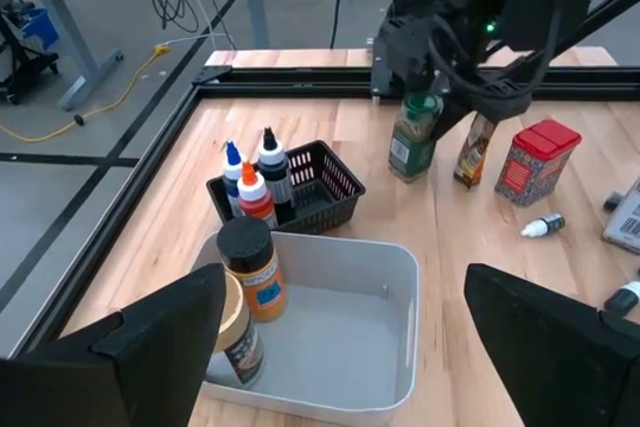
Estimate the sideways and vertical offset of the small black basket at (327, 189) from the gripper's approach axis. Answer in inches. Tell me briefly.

It's 0.3 in to the right and 3.2 in down.

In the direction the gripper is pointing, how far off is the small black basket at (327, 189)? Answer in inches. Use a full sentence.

The forward offset of the small black basket at (327, 189) from the gripper's fingertips along the gripper's pointing direction is 15.1 in.

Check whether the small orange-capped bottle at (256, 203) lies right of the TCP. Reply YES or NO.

NO.

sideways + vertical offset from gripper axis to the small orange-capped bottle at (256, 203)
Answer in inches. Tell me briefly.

It's 2.7 in to the left and 2.5 in down.

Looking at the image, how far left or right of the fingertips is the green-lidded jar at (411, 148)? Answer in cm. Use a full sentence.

Laterally, the green-lidded jar at (411, 148) lies away from the gripper tips by 10.8 cm to the right.

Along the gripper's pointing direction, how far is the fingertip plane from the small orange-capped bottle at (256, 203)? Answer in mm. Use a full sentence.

Measured along the approach axis, the fingertips are short of the small orange-capped bottle at (256, 203) by 271 mm.

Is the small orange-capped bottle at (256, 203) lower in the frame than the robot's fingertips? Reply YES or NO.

NO.

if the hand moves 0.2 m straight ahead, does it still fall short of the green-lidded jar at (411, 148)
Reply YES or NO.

YES.

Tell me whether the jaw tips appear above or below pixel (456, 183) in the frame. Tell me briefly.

In the frame, the jaw tips are below pixel (456, 183).

